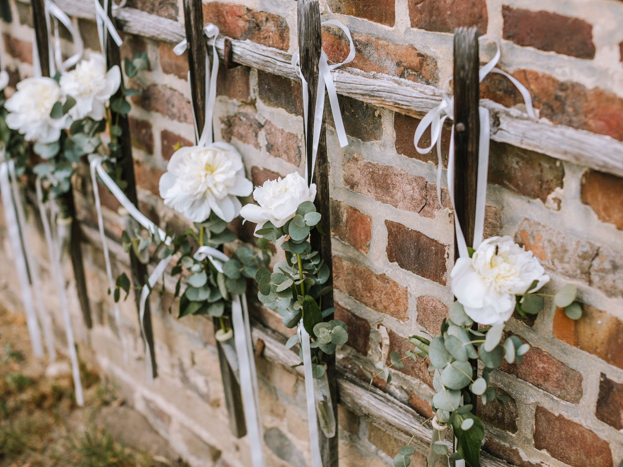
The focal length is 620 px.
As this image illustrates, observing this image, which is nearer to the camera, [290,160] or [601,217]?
[601,217]

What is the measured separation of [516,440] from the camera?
106cm

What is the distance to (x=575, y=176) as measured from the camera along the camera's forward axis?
835 mm

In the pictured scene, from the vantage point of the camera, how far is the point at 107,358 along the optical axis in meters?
2.41

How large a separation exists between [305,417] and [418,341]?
0.54m

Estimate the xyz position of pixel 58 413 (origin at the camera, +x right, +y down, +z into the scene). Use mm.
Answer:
(-966, 687, 2379)

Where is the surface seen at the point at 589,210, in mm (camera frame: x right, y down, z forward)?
(379, -31, 833)

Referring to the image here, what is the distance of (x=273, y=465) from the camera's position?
174 centimetres

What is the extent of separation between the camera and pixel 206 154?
1308 mm

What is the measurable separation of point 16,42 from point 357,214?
148 cm

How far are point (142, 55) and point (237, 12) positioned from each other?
0.38 m

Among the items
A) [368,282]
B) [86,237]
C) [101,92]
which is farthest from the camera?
[86,237]

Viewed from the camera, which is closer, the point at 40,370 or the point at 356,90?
the point at 356,90

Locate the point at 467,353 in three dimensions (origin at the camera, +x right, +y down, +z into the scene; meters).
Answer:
(0.24, 0.19, 0.96)

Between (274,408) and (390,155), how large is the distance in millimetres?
866

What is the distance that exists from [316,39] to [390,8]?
0.44 feet

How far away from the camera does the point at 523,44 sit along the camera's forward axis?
83 centimetres

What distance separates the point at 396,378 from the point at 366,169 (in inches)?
17.1

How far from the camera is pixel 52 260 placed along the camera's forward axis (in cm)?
218

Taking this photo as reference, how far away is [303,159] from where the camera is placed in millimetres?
1240

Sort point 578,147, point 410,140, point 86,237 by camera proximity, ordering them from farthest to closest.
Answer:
point 86,237 > point 410,140 > point 578,147

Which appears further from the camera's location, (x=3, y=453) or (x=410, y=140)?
(x=3, y=453)

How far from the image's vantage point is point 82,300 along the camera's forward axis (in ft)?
7.37
